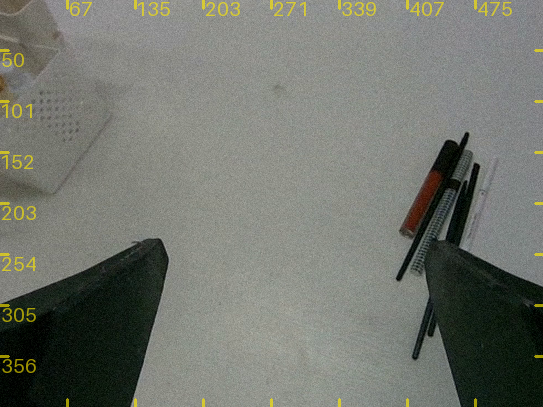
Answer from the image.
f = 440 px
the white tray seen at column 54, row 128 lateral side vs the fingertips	Left
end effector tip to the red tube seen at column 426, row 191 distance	10.2 inches
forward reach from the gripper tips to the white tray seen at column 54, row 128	10.0 inches
